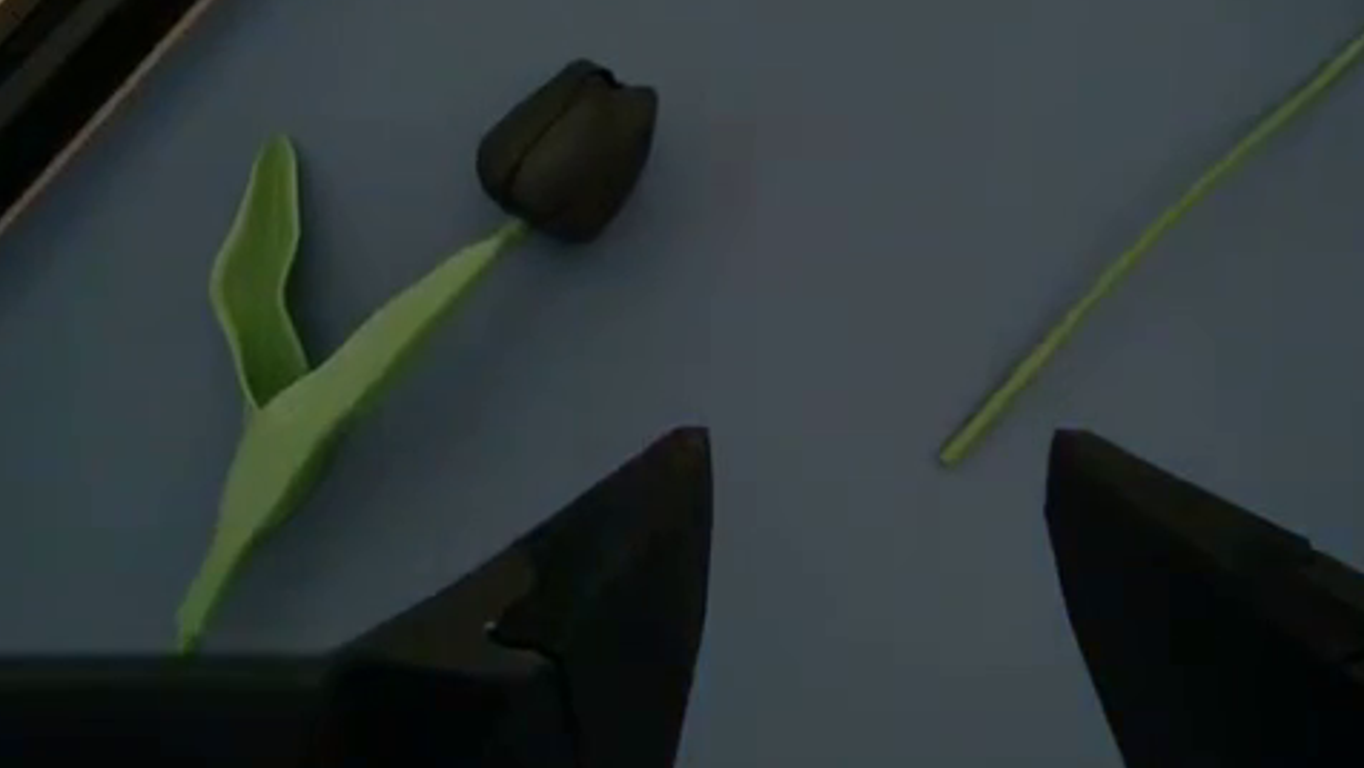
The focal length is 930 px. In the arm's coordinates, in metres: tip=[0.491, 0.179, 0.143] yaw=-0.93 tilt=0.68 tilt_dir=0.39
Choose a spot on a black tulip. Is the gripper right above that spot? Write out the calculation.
Black tulip: pixel (568, 150)
Going straight down, the gripper lands at: (745, 553)
Gap right in the picture: about -0.050 m
Gap up in the picture: about 0.091 m
Picture right, in the arm's axes = (cos(yaw), sin(yaw)) = (cos(-0.93), sin(-0.93)) = (0.598, -0.802)
Picture up, in the arm's axes = (-sin(yaw), cos(yaw)) = (0.802, 0.598)
Move = gap right * picture right + gap up * picture up = -0.050 * (0.598, -0.802) + 0.091 * (0.802, 0.598) = (0.043, 0.095) m
Goal = tip + move = (0.491, 0.179) + (0.043, 0.095) = (0.534, 0.274) m
Distance to move = sqrt(0.043^2 + 0.095^2) = 0.104 m
Lined up (within 0.02 m)? 0.104 >= 0.02, so no
